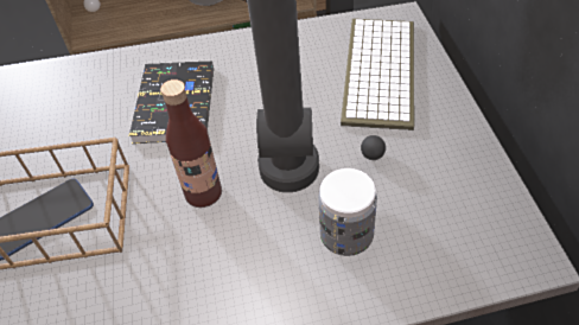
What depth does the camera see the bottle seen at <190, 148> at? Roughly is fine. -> Around 816 mm.
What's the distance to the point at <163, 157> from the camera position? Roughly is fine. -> That's 995 mm.
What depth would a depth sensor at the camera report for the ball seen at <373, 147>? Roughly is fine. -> Its depth is about 929 mm.
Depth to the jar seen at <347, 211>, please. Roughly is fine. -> 762 mm or so.
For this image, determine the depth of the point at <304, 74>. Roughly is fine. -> 1107 mm or so.
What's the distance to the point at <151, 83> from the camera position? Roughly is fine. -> Estimated at 1085 mm.
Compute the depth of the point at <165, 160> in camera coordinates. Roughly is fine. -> It's 990 mm away.
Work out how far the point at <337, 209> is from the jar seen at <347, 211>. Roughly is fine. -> Around 13 mm.
